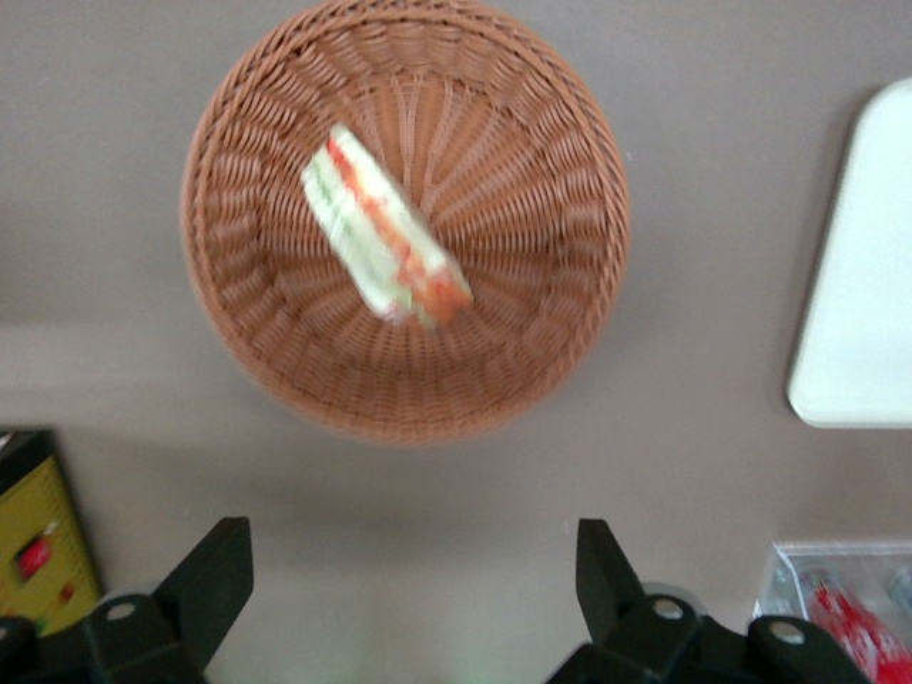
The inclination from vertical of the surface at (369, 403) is 27°.
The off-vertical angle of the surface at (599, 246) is 28°.
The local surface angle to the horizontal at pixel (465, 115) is 2°.
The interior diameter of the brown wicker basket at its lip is 274 mm.
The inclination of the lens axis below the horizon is 70°.
